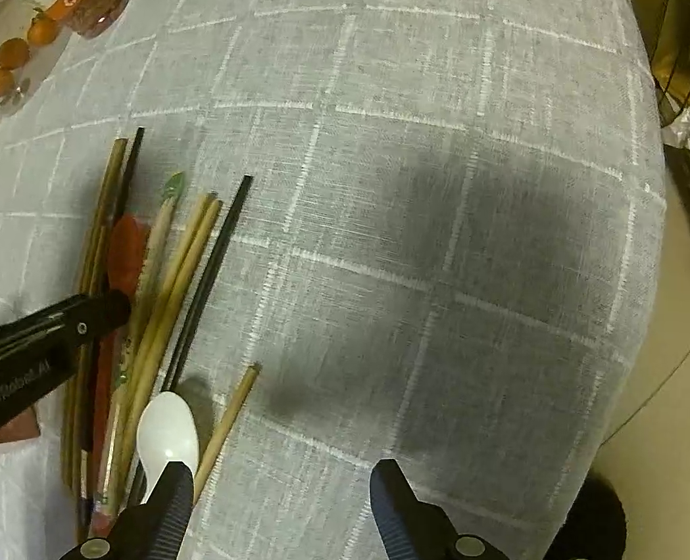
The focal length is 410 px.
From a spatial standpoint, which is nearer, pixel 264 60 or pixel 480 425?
pixel 480 425

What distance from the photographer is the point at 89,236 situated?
0.206m

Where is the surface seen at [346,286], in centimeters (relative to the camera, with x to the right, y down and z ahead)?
(0.1, 0.3, 16.2)

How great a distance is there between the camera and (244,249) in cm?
17.8

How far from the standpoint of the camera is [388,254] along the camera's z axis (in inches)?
6.29

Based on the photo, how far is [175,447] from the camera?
5.94 inches

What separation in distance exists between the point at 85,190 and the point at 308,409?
0.663ft

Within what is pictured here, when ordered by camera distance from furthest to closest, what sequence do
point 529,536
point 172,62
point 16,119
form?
point 16,119
point 172,62
point 529,536

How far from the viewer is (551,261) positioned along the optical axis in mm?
141

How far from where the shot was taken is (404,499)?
91 millimetres

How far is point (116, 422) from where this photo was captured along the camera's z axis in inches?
6.74

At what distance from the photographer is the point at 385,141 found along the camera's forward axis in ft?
0.551

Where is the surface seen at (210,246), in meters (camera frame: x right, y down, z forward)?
(-0.062, -0.017, 0.184)

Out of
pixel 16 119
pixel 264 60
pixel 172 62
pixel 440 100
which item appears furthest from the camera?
pixel 16 119

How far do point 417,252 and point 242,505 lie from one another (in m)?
0.132

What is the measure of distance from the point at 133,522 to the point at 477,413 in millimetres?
119

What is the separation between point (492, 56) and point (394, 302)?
127mm

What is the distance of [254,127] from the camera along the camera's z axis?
189 mm

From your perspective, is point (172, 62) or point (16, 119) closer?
point (172, 62)

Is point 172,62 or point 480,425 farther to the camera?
point 172,62

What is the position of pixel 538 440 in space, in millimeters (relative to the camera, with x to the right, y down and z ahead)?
(74, 55, 130)

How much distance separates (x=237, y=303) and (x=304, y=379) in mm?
46

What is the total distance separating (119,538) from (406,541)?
6.6 cm
